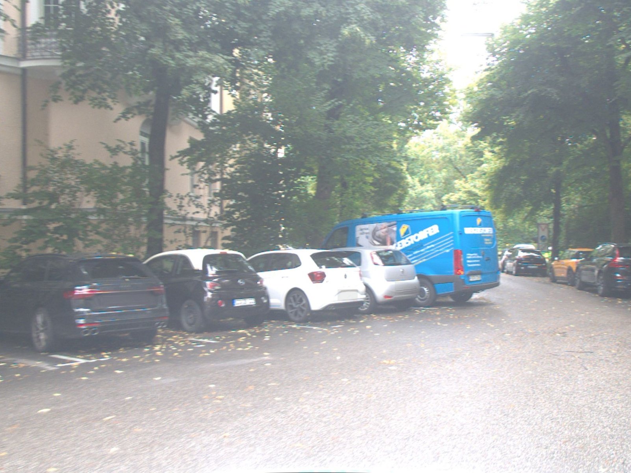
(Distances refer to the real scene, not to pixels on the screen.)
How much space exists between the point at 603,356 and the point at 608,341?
1.63m

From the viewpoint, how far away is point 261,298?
11.8m

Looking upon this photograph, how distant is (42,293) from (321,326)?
16.8 ft

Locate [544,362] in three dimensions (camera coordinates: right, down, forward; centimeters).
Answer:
(304, 160, 846)

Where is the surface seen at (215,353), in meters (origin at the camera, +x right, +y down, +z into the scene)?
(-1.39, 1.54, 8.81)

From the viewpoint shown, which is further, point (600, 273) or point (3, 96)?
point (600, 273)

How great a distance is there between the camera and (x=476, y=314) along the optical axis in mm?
13986

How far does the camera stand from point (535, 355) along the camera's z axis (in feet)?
29.5

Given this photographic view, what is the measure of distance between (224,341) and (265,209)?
7783mm

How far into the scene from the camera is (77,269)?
9238mm

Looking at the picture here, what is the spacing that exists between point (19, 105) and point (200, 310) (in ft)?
36.7

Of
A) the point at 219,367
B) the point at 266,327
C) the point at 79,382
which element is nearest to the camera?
the point at 79,382

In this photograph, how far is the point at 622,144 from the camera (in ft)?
104

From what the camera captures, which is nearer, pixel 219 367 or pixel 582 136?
pixel 219 367

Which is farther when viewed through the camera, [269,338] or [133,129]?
[133,129]

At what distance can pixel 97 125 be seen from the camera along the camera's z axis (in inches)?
756

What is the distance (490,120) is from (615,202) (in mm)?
6597

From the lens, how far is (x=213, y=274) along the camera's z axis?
11.4 meters

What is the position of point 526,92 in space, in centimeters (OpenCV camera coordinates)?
(977, -636, 2947)

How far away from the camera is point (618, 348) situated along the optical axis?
9.60 m

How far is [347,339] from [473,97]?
2322cm

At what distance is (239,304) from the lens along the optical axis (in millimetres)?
11488

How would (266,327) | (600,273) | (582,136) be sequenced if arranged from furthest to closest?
(582,136) → (600,273) → (266,327)
